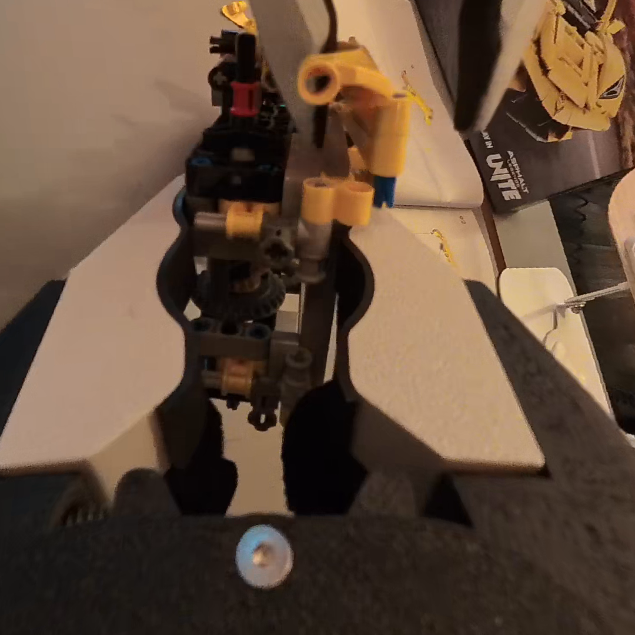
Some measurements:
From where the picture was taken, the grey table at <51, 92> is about 24.0 centimeters away.
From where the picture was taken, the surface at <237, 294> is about 12.2 centimeters away.
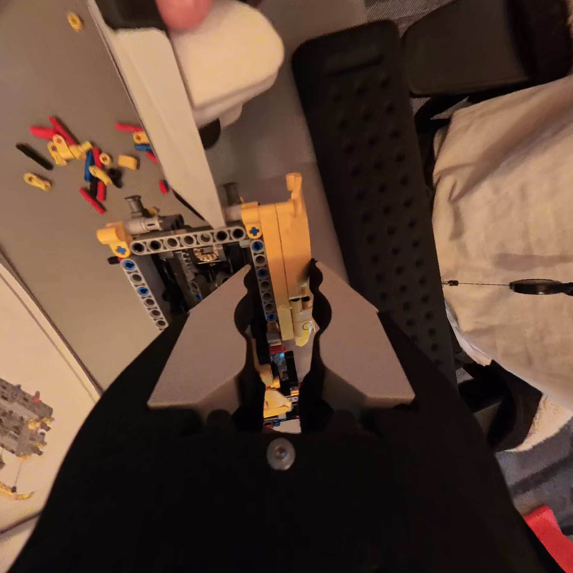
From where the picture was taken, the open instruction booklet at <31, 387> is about 22.5 centimeters away.
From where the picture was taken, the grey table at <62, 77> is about 18.7 centimeters away.
